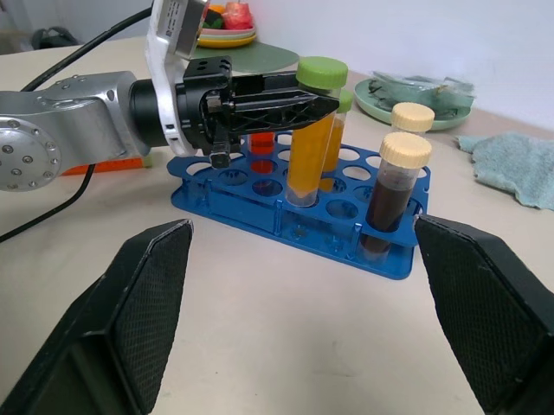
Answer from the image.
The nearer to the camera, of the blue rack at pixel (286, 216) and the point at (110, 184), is the blue rack at pixel (286, 216).
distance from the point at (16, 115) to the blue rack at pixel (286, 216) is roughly 20.3cm
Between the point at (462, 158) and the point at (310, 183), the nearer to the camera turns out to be the point at (310, 183).
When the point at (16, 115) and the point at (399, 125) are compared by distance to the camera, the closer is the point at (16, 115).
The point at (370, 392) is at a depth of 21.5cm.
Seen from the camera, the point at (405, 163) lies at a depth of 22.9cm.
